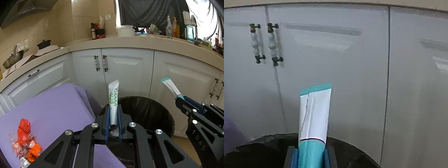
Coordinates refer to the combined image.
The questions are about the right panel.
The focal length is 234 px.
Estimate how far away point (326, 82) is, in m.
0.54
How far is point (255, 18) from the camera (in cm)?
61.1
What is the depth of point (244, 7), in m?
0.63
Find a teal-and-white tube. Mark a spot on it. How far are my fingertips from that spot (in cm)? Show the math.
Where the fingertips would meet: at (313, 161), depth ≈ 12.9 cm
Teal-and-white tube: at (313, 144), depth ≈ 12.2 cm
Ahead = object depth - fingertip depth = 12.2 - 12.9 = -0.7 cm
Right of the fingertips ≈ 0.0 cm
Down from the fingertips ≈ -1.1 cm
Distance = sqrt(ahead^2 + right^2 + down^2) = sqrt((-0.7)^2 + 0.0^2 + (-1.1)^2) = 1.3 cm
